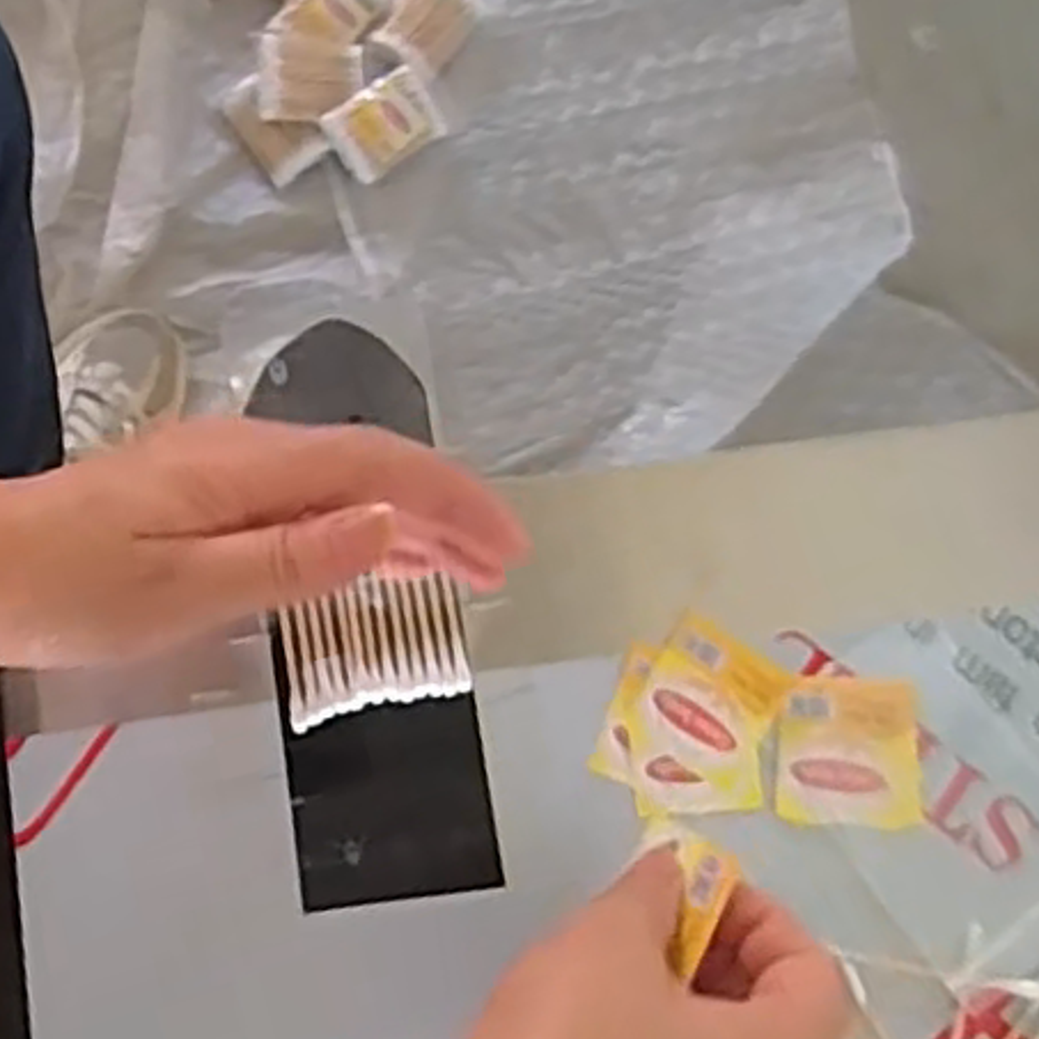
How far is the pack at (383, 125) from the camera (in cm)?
93.4
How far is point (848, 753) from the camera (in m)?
0.42
